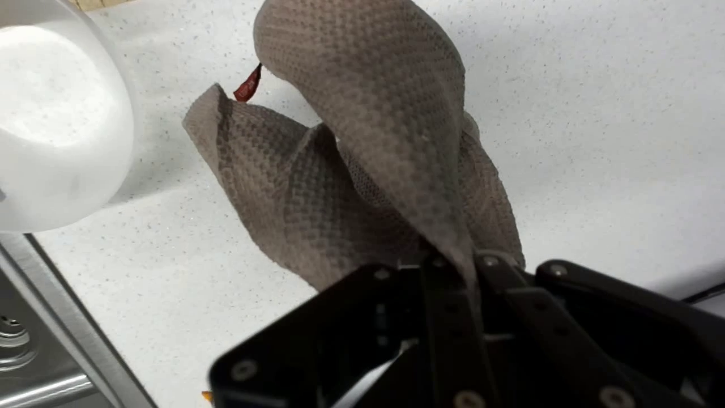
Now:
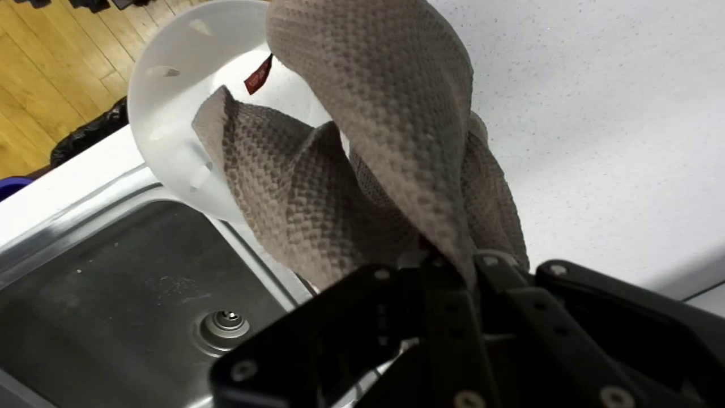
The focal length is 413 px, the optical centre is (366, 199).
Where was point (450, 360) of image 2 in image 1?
on the gripper
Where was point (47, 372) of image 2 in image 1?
out of view
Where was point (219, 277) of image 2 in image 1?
out of view
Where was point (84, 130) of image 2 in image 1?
out of view
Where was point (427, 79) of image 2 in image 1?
moved
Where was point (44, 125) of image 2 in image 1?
out of view
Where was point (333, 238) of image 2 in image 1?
moved
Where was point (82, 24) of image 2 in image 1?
out of view
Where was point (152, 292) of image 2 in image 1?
out of view
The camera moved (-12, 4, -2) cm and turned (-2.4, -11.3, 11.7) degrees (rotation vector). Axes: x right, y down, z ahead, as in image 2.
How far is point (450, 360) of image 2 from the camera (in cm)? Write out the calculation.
Same point in image 1: it moves with the camera, so can't triangulate
Depth by eye ≈ 7.8 cm
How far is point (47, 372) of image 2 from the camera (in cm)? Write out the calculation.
Same point in image 1: out of view, so can't triangulate
Depth by eye ≈ 59.5 cm
